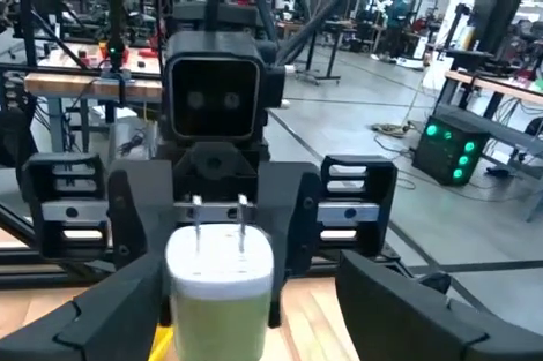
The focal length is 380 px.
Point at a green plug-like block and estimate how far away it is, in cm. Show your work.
Position in the image: (217, 293)
Endpoints: (169, 295), (270, 295)
Apparent size = 270 - 169 = 101 px
Real size ≈ 2.8 cm
Depth = focal length × real size / apparent size = 380 × 2.8 / 101 = 10.5 cm
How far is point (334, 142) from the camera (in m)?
3.73
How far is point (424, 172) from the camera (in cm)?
335.6
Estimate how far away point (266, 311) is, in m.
0.11
